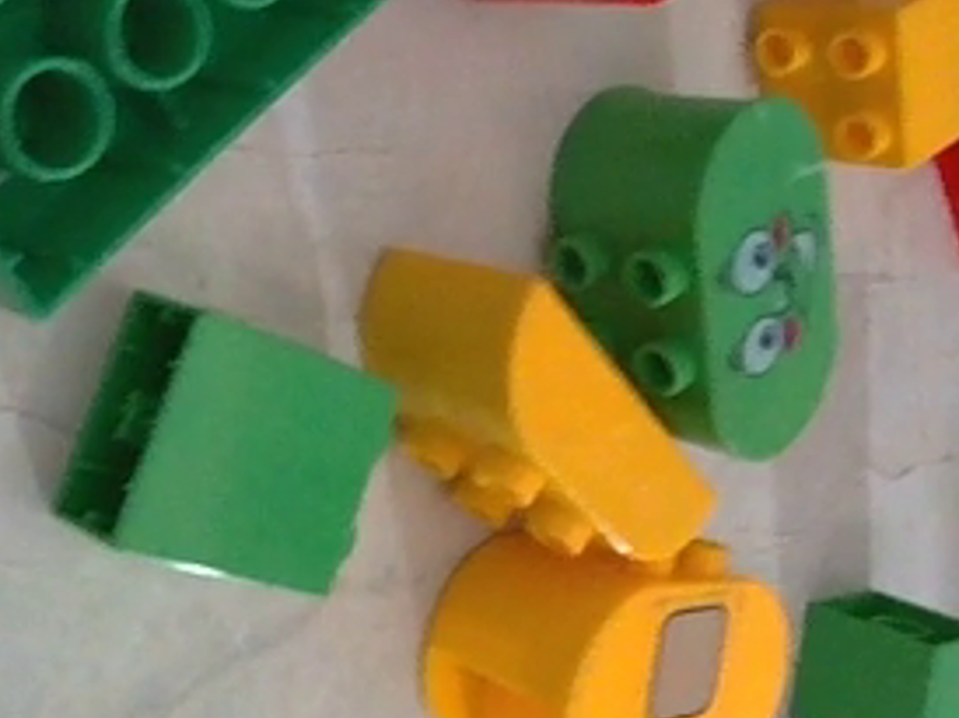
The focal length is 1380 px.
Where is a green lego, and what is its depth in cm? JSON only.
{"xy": [232, 446], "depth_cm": 17.7}
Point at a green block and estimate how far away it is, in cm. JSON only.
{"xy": [36, 96], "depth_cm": 15.3}
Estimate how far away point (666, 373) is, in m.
0.227
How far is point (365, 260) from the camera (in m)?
0.210
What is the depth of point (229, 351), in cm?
17.5
